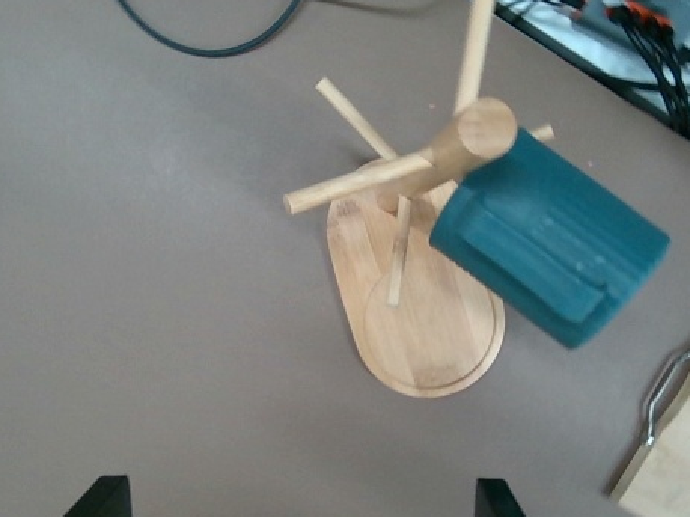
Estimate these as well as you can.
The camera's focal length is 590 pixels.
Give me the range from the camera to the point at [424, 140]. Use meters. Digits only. 0.529
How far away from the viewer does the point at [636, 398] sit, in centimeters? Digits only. 54.5
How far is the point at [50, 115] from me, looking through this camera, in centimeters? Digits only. 50.2
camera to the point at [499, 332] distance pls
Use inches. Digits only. 20.7
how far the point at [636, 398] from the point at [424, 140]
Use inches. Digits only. 12.4
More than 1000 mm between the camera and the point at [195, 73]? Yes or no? No.
